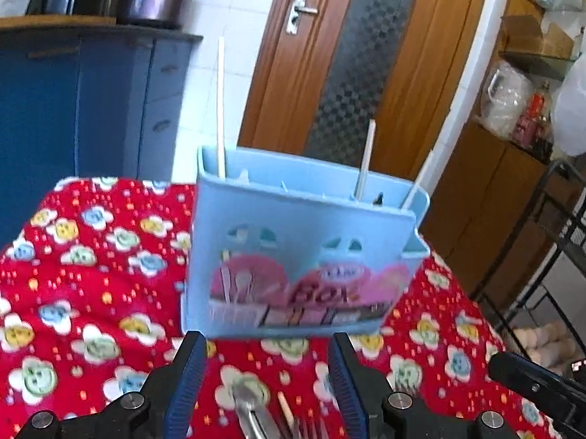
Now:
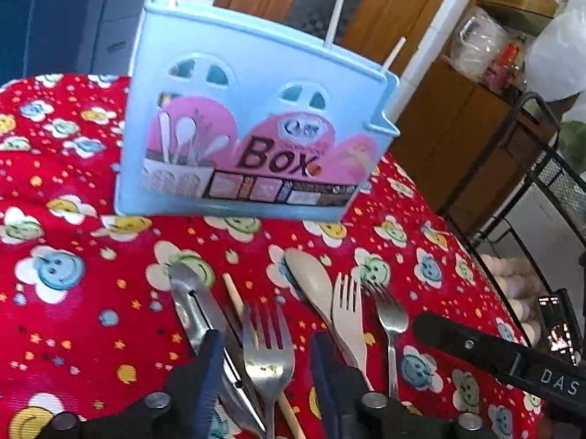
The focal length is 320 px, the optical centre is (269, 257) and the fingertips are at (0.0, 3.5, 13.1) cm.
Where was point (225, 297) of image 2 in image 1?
[279, 413]
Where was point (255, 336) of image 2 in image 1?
out of view
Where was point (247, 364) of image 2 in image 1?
out of view
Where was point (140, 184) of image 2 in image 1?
[204, 314]
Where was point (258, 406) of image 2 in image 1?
out of view
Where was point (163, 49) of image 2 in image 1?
[220, 214]
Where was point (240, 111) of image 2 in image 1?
[289, 264]
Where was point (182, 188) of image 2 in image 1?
[241, 319]
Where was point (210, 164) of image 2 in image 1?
[265, 303]
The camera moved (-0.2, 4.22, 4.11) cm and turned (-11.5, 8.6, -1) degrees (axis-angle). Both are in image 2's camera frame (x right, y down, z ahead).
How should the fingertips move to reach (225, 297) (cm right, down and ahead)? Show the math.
Same point in image 1: (279, 413)
Lens distortion: too large to triangulate
Estimated depth ≈ 17.8 cm
Right of the camera = (x − centre x) × depth ÷ focal length = (225 − 269) × 17.8 ÷ 320 = -2.4 cm
Down from the camera = (y − centre y) × depth ÷ focal length = (297 − 257) × 17.8 ÷ 320 = 2.2 cm
Offset = (right, down, depth) − fingertips = (-2.4, 2.2, 17.8) − (0.0, 3.5, 13.1) = (-2.4, -1.3, 4.7) cm
Would the fingertips close on that exact spot? no
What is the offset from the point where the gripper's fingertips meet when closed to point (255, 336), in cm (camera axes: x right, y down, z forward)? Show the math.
Same point in image 1: out of view, so can't triangulate
Estimated depth ≈ 15.0 cm
Right of the camera = (x − centre x) × depth ÷ focal length = (255 − 269) × 15.0 ÷ 320 = -0.7 cm
Down from the camera = (y − centre y) × depth ÷ focal length = (336 − 257) × 15.0 ÷ 320 = 3.7 cm
Offset = (right, down, depth) − fingertips = (-0.7, 3.7, 15.0) − (0.0, 3.5, 13.1) = (-0.7, 0.2, 1.9) cm
Would the fingertips close on that exact spot? no
